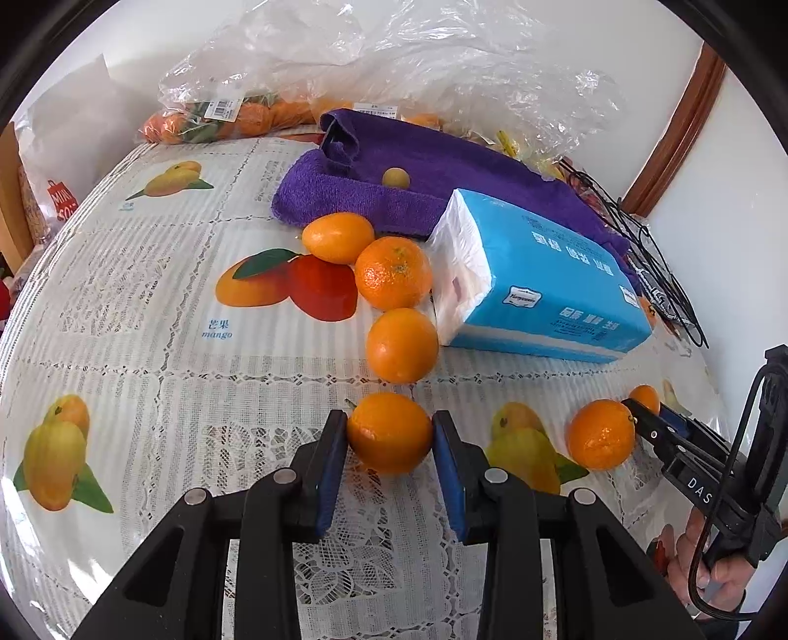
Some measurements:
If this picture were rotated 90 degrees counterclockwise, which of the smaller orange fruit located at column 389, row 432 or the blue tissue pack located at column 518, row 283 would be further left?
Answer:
the blue tissue pack
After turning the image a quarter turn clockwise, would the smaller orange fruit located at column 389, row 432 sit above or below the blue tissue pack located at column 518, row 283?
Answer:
above
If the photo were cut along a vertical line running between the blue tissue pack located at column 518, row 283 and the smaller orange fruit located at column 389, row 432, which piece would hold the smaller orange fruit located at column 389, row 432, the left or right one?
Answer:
left
